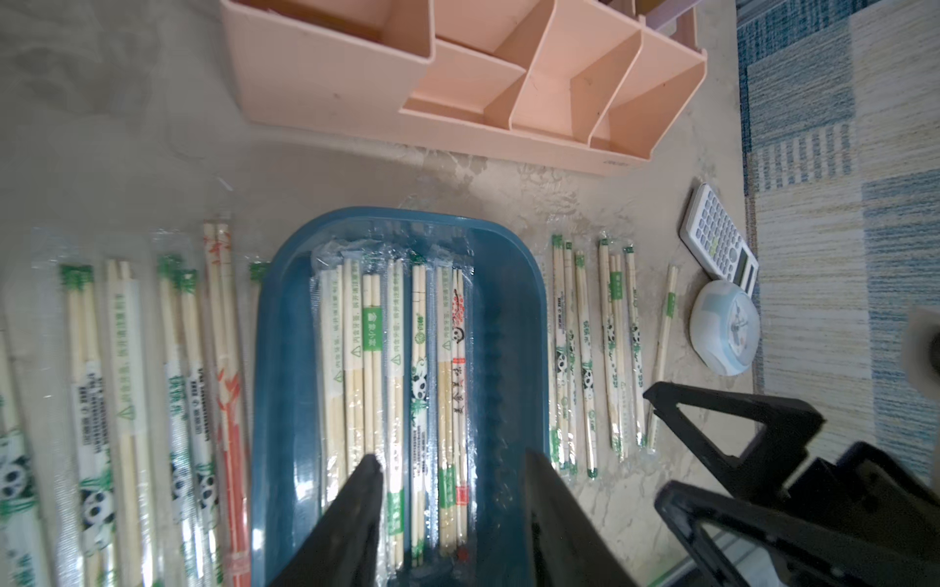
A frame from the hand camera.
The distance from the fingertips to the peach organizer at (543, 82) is 10.4 in.
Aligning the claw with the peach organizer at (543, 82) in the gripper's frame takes 2.7 in to the right and 4.1 in up.
